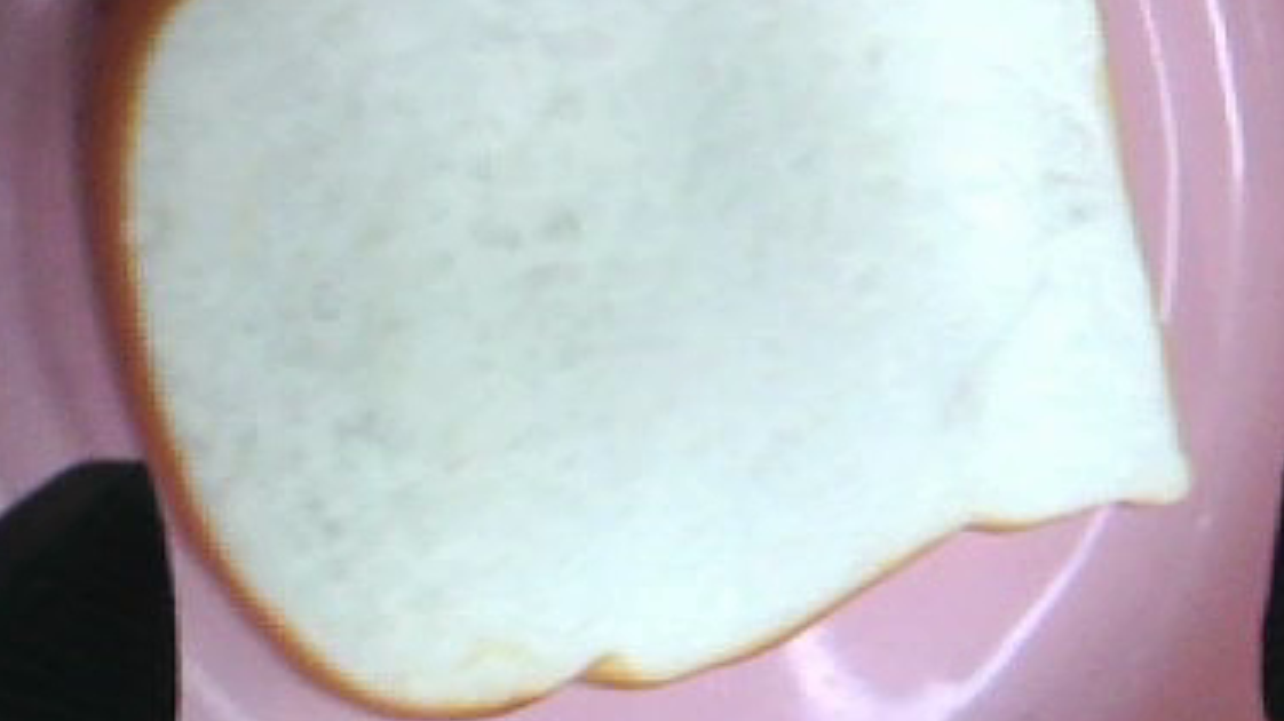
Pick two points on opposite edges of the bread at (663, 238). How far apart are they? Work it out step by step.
True size ~ 12.7 cm
Endpoints: (124, 356), (1117, 139)
Size in the image = sqrt((1117 - 124)**2 + (356 - 139)**2) = 1016 px
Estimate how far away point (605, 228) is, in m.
0.191
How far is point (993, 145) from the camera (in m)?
0.216
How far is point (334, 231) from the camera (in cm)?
17.8
